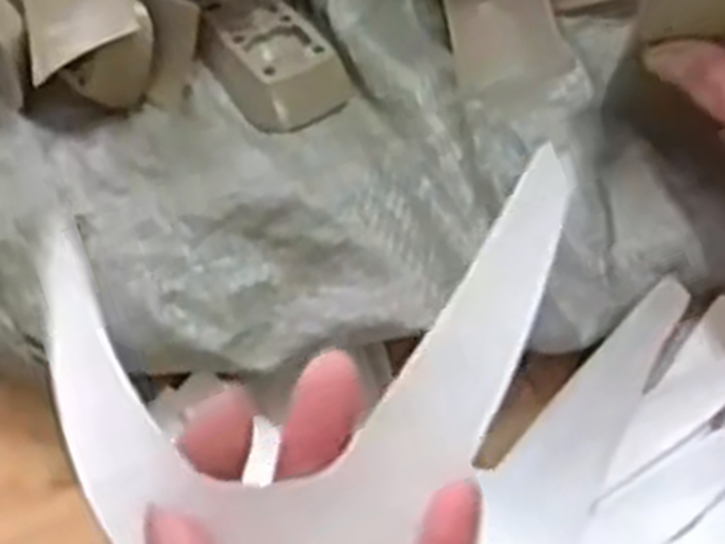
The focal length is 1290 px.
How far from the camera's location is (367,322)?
1.419 feet

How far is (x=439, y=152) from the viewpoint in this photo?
47.0 centimetres

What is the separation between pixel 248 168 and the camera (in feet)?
1.520

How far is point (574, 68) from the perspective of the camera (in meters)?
0.498

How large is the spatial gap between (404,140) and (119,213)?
0.107 metres

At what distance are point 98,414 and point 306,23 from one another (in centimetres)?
22.0

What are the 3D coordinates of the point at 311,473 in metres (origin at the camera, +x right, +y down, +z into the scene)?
(-0.012, 0.048, 0.308)

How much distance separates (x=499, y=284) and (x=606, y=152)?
0.188 m

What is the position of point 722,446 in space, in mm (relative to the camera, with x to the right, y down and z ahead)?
(130, 63, 461)

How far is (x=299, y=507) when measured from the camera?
1.009 ft

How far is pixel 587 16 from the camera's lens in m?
0.509

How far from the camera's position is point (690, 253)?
47.4cm

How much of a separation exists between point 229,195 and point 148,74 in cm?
5.9

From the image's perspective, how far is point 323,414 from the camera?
12.12 inches

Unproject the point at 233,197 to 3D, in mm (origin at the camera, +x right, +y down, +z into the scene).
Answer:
(-46, -27, 457)

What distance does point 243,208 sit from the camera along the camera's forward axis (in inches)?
17.93

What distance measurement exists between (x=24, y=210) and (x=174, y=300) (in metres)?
0.067

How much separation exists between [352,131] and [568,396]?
0.126 meters
